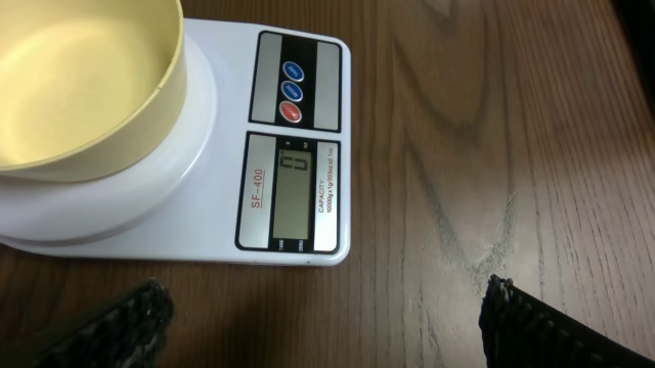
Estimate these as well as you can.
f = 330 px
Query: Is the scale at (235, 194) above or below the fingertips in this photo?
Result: Above
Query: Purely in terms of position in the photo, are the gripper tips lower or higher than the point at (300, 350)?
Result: Higher
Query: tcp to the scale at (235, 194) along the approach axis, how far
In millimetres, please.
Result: 88
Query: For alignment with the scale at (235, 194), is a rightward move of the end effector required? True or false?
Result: False
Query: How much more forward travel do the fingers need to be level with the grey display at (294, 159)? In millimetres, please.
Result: 109
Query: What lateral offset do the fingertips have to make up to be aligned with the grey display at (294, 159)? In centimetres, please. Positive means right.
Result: -2.0
